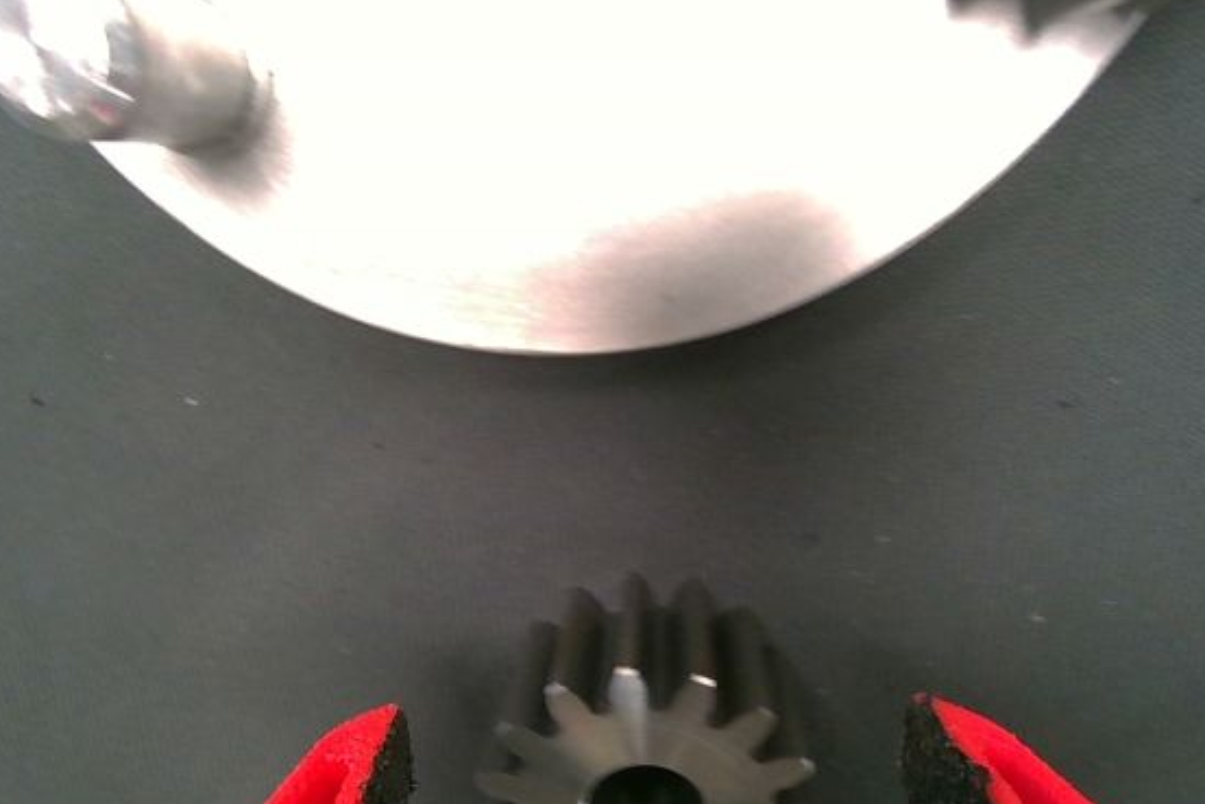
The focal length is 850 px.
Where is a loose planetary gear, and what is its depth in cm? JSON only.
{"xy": [646, 792], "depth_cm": 10.9}
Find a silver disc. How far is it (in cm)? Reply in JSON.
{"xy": [602, 166], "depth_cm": 9.0}
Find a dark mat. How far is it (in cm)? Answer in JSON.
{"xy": [142, 576], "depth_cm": 12.4}
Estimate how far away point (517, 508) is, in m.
0.115
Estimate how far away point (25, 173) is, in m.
0.102
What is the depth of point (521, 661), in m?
0.116
